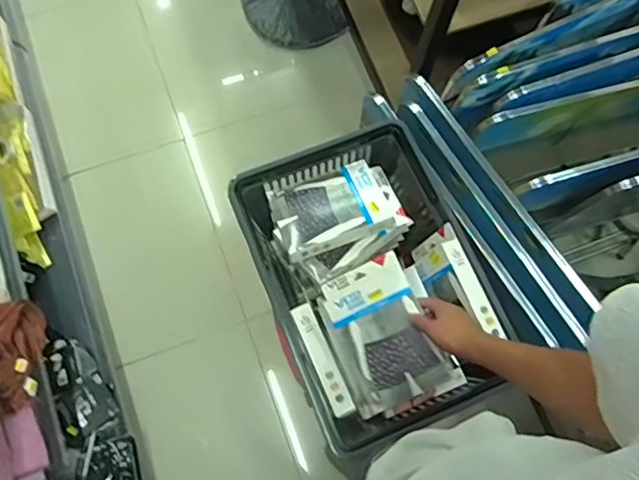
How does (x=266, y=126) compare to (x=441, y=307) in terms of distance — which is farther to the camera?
(x=266, y=126)

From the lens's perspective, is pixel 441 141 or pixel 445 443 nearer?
pixel 445 443

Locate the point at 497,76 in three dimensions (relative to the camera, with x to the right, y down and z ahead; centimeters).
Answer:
(37.3, -34.1, 115.0)

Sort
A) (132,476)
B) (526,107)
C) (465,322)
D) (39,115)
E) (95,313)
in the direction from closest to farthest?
(465,322) < (526,107) < (132,476) < (95,313) < (39,115)

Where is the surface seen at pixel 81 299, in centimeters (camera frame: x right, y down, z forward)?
(-65.1, 16.3, 150.1)

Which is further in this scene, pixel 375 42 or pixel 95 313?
pixel 375 42

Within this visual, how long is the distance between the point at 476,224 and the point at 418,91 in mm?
297

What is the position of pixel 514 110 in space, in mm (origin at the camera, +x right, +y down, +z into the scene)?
(397, -263, 1117)

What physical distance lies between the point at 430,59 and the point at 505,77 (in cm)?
48.4

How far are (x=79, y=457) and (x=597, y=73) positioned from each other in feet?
4.671

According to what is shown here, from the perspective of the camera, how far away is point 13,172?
149.2 cm

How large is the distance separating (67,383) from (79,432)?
0.122m

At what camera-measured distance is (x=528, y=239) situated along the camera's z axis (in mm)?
979

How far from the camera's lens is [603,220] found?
5.244ft

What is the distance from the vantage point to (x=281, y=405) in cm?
157.0

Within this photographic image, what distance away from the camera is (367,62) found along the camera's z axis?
5.995 feet

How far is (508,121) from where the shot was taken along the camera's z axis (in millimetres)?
1120

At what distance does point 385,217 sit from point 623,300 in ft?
1.691

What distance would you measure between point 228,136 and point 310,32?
49.4 cm

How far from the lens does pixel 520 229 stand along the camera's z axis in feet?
3.229

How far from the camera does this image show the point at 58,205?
5.202ft

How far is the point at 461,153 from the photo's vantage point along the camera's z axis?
1.019 meters

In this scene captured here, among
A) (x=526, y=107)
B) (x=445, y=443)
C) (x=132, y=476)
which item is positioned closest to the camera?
(x=445, y=443)
